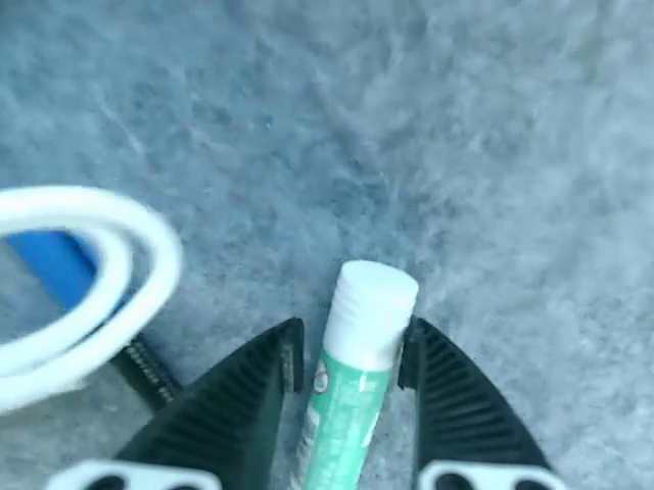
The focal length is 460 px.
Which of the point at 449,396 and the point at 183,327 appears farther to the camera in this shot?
the point at 183,327

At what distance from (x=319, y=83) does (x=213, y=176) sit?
0.035 meters

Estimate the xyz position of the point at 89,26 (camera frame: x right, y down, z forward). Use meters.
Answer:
(-0.058, -0.051, 0.107)

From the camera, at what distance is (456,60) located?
0.106 m

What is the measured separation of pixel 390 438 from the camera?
14.0 centimetres

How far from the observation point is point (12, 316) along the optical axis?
0.133m

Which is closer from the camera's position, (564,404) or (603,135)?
(603,135)

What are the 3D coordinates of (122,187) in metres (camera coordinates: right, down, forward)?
(-0.056, -0.015, 0.119)

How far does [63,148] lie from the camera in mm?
117

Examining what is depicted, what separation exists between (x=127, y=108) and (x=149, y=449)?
0.078 meters

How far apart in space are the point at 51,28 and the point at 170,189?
0.147 feet

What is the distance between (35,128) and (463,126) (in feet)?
0.347

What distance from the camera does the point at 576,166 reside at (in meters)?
0.113

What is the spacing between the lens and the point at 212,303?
0.129m

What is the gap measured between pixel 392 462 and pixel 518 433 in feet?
0.220

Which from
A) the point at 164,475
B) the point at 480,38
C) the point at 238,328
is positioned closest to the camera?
the point at 164,475

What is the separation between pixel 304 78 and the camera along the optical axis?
109 millimetres

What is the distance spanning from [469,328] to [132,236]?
0.095m

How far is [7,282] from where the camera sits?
0.426 ft

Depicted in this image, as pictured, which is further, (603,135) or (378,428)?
(378,428)

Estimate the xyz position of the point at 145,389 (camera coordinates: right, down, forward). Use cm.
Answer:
(-5.5, 4.1, 13.1)

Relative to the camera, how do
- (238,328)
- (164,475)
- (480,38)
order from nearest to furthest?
(164,475) < (480,38) < (238,328)

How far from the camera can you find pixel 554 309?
125mm
